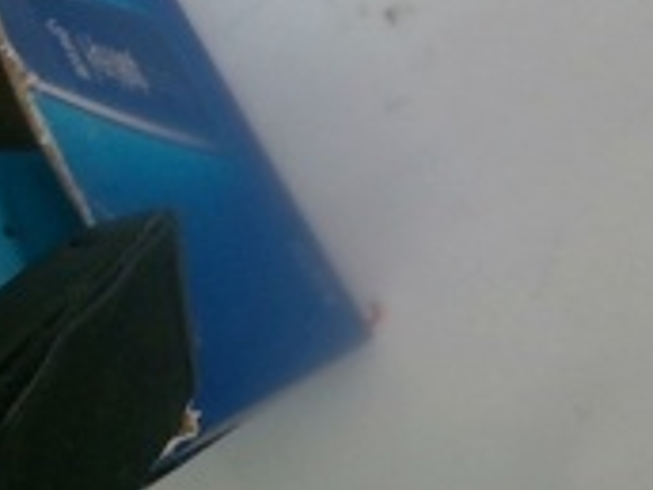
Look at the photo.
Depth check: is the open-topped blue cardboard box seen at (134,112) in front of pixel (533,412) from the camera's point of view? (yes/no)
Yes.
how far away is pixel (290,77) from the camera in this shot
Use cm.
About 38.5 centimetres.
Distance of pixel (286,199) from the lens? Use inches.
About 14.9 inches.
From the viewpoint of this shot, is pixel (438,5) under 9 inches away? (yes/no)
No.
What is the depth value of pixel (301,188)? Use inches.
About 15.2 inches.
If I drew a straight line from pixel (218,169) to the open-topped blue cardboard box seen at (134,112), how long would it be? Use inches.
About 1.9 inches.
